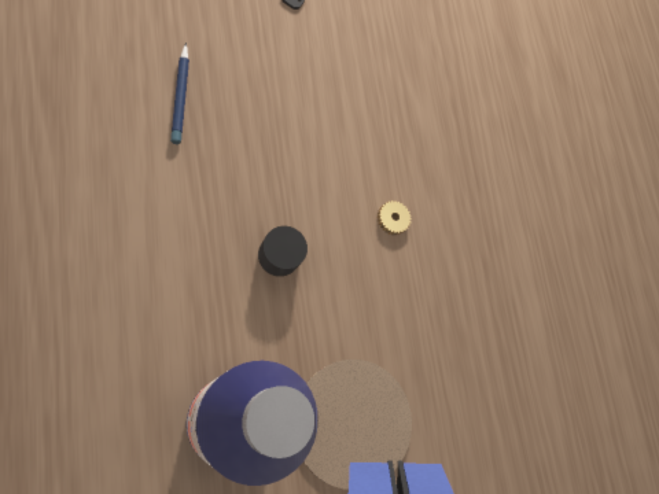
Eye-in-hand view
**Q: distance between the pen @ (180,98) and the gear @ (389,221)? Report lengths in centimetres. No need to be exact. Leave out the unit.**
20

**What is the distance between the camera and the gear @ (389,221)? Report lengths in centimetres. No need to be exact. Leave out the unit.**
48

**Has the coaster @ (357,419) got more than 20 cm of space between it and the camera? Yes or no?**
yes

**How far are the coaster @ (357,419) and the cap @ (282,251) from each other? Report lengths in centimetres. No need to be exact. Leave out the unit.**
14

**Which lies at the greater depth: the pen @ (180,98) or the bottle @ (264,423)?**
pen

